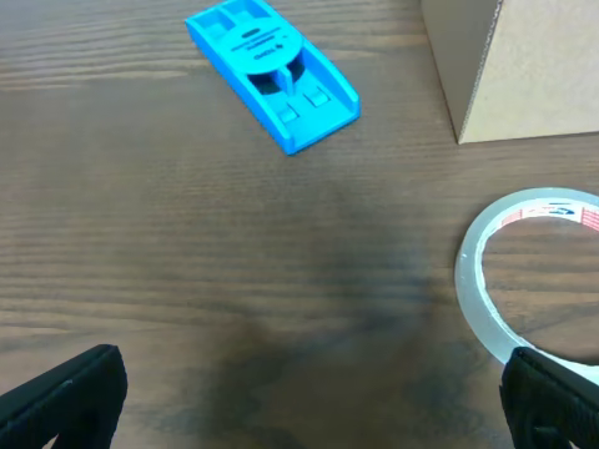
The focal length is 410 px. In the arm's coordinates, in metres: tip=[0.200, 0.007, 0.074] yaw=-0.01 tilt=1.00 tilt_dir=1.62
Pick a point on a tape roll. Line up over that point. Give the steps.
Tape roll: at (577, 206)
Spot straight below the gripper: (327, 411)
Offset right in the image ≈ 0.121 m
Offset up in the image ≈ 0.086 m
Image right, in the arm's axes = (cos(yaw), sin(yaw)) = (cos(-0.01), sin(-0.01)) = (1.000, -0.010)
Image up, in the arm's axes = (-sin(yaw), cos(yaw)) = (0.010, 1.000)
Move = offset right × image right + offset up × image up = 0.121 × (1.000, -0.010) + 0.086 × (0.010, 1.000) = (0.122, 0.085) m
Goal = tip + move = (0.200, 0.007) + (0.122, 0.085) = (0.322, 0.092) m
Length of the move = √(0.122² + 0.085²) = 0.149 m
Lined up to begin with (within 0.02 m)? 0.149 ≥ 0.02, so no
